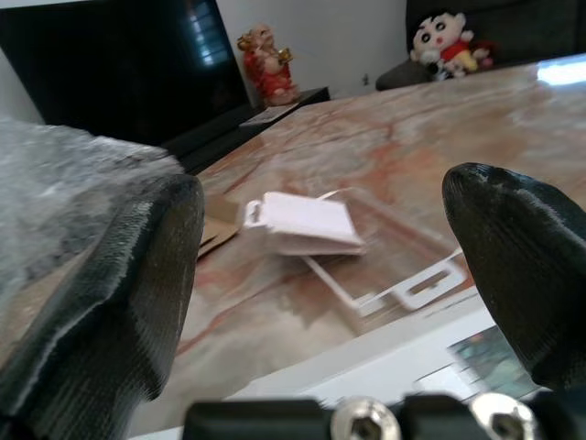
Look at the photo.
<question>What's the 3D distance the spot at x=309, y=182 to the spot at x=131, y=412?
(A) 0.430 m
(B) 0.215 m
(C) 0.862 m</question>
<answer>A</answer>
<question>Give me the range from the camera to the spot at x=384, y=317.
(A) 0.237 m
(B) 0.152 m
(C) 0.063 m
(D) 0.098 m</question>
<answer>A</answer>
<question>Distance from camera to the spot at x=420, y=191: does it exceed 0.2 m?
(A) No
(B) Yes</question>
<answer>B</answer>
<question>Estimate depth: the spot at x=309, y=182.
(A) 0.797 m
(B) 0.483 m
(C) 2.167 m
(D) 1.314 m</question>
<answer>B</answer>
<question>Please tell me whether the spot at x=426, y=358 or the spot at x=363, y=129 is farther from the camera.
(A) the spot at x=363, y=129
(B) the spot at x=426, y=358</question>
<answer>A</answer>
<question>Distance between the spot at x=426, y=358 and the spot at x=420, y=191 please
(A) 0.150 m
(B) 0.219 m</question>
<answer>B</answer>
